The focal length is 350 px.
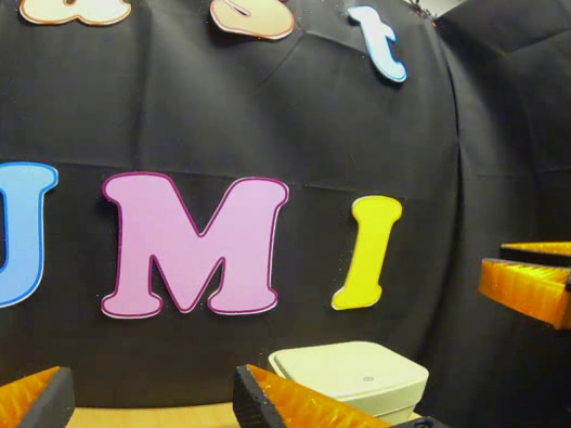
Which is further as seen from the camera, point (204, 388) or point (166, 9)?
point (204, 388)

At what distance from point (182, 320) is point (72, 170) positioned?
381 millimetres

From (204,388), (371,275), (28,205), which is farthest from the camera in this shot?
(371,275)

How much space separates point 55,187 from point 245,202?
34.8 cm

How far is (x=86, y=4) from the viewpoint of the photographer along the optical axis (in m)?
0.497

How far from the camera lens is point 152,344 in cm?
59.6

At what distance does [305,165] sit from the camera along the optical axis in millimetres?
726

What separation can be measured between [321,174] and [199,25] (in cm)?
43.5

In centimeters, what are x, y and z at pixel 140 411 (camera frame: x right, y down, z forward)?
(-28.4, 52.3, 63.0)

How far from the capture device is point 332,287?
766 mm

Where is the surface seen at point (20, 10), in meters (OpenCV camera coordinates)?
(-0.474, -0.493, 0.432)

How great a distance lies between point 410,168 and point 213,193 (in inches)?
21.29

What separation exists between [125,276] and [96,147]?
0.266m

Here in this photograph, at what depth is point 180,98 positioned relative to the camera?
0.587m

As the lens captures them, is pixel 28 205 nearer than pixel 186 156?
Yes

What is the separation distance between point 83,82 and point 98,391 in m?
0.715

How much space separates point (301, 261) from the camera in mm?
728

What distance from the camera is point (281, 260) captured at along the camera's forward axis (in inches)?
27.82

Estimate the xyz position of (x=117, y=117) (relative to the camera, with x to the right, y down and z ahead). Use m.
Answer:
(-0.282, -0.197, 0.533)

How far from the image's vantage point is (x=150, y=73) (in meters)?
0.557

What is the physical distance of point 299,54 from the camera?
2.382ft

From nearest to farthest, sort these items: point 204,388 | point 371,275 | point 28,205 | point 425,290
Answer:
point 28,205, point 204,388, point 371,275, point 425,290
